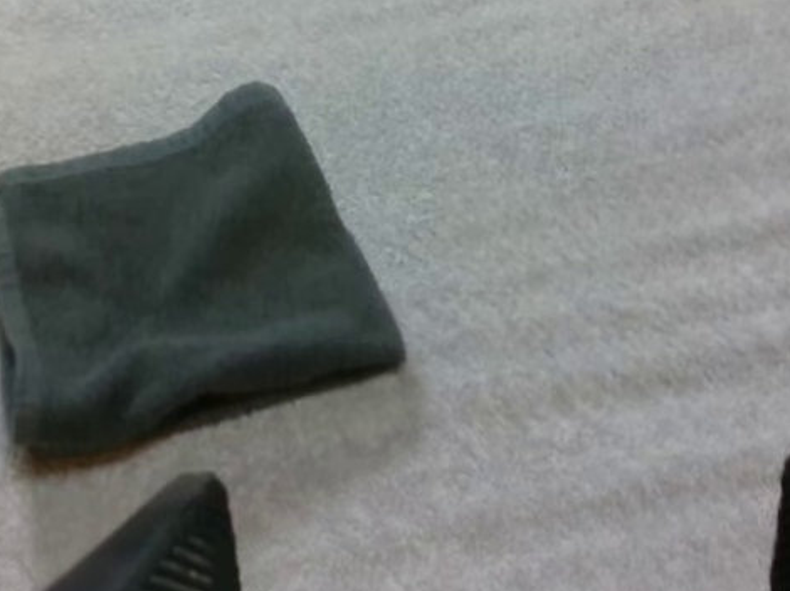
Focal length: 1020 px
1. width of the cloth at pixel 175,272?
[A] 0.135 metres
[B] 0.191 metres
[A] 0.135 metres
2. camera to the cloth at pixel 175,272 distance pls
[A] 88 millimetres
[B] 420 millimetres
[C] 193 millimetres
[B] 420 millimetres
